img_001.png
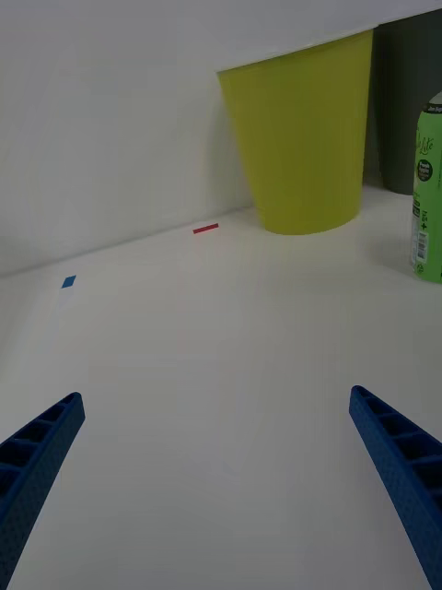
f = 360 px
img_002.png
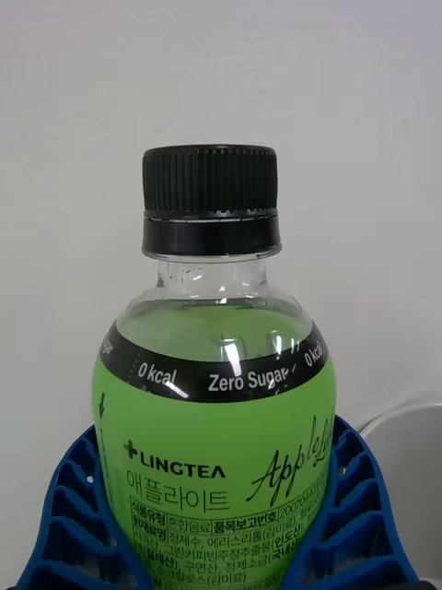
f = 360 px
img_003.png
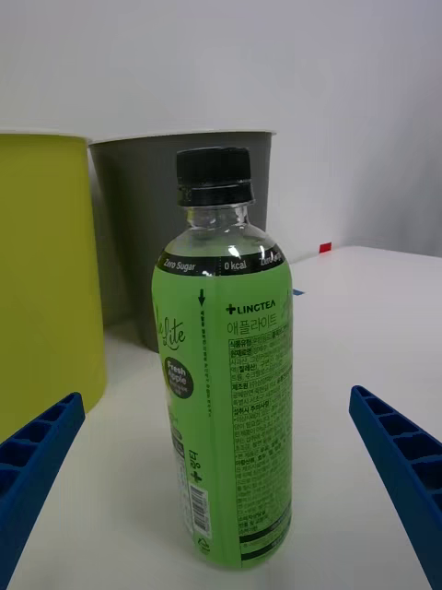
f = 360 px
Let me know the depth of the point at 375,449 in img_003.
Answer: 12.1 centimeters
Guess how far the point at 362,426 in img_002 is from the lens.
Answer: 31.1 centimeters
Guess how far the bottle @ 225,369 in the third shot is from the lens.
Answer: 14.4 centimeters
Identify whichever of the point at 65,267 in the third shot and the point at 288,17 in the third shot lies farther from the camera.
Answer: The point at 288,17 in the third shot
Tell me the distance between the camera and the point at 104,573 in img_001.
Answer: 21.0 centimeters
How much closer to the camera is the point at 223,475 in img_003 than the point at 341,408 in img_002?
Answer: 13.3 centimeters
